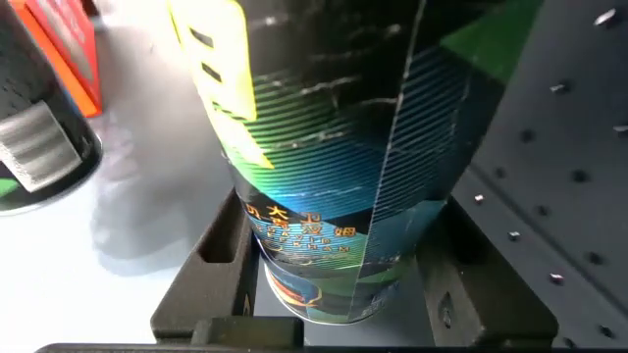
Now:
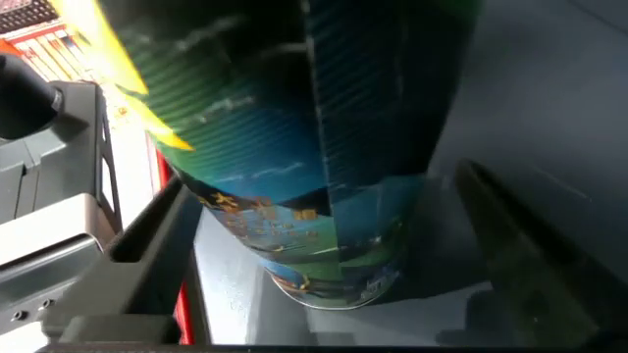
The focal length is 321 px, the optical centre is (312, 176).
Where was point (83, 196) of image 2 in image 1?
out of view
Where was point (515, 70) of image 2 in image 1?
hidden
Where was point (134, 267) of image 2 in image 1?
on the gripper
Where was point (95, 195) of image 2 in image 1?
out of view
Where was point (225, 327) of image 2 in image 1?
out of view
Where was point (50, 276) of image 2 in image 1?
out of view
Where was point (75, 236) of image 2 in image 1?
out of view
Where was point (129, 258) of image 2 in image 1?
on the gripper
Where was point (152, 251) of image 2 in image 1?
on the gripper
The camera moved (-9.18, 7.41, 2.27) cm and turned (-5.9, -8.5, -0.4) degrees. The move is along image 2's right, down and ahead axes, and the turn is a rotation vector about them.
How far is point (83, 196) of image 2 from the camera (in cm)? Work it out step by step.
Match in image 1: out of view, so can't triangulate
Depth by eye: about 32.6 cm
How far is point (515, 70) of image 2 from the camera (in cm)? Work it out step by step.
Match in image 1: hidden, so can't triangulate
Depth by eye: about 19.4 cm
